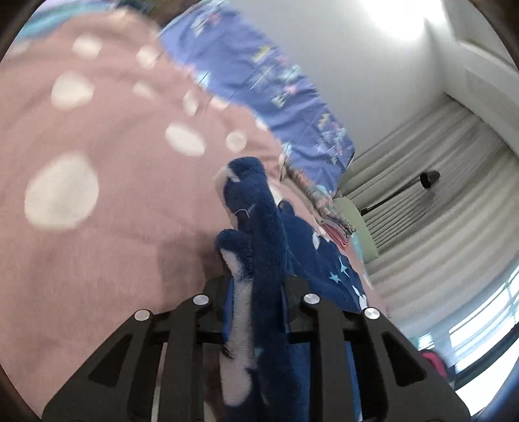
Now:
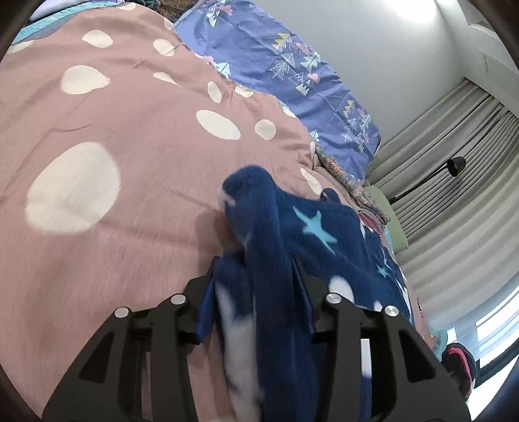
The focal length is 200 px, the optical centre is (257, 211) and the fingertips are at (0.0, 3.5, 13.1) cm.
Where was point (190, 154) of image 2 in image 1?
[159, 167]
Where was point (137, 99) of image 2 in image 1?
[118, 111]
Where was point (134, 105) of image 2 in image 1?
[115, 117]
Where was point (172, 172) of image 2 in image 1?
[142, 182]
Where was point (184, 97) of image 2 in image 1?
[160, 109]
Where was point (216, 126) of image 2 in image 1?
[185, 140]
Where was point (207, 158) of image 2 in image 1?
[173, 172]
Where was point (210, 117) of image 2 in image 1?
[180, 131]
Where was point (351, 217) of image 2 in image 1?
[303, 228]
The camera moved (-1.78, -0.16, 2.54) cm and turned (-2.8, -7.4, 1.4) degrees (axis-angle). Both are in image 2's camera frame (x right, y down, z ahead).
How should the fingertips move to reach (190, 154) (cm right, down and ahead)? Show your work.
Match in image 1: (159, 167)
Lens distortion: too large to triangulate
Depth ≈ 17.2 cm
Right of the camera ≈ -6.1 cm
Down from the camera ≈ -5.2 cm
Offset = (right, down, depth) - fingertips = (-6.1, -5.2, 17.2) - (0.0, 3.5, 13.1) = (-6.1, -8.7, 4.1) cm
Between the fingers? no
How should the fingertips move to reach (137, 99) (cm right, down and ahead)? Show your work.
Match in image 1: (118, 111)
Lens distortion: too large to triangulate
Depth ≈ 17.6 cm
Right of the camera ≈ -14.1 cm
Down from the camera ≈ -13.1 cm
Offset = (right, down, depth) - fingertips = (-14.1, -13.1, 17.6) - (0.0, 3.5, 13.1) = (-14.1, -16.6, 4.5) cm
Between the fingers? no
